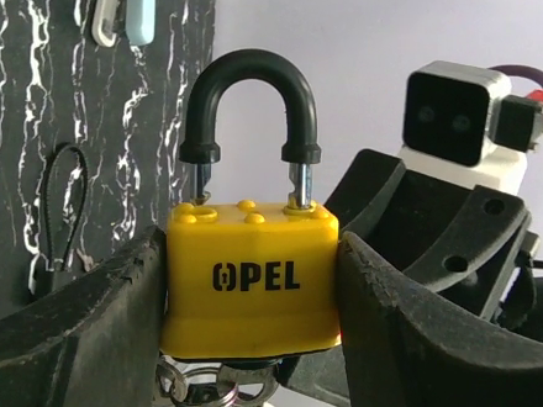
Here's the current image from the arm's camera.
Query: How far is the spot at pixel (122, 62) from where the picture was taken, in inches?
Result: 20.8 inches
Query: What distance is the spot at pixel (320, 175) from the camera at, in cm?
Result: 79.9 centimetres
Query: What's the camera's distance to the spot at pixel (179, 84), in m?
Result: 0.670 metres
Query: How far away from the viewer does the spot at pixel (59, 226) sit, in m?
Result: 0.452 metres
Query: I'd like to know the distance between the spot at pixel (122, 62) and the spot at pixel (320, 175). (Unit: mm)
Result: 365 millimetres
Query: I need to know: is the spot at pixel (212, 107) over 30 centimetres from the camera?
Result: no
